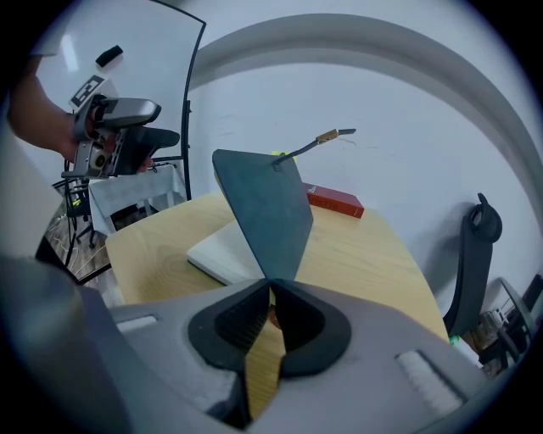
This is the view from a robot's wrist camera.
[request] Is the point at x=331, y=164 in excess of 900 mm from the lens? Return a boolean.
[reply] false
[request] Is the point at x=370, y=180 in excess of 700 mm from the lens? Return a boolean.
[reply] false
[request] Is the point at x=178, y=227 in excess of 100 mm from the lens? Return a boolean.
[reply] true
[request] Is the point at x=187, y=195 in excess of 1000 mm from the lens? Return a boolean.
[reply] false
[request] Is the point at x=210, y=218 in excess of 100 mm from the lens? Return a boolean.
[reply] true
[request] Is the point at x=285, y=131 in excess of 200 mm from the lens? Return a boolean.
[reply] true
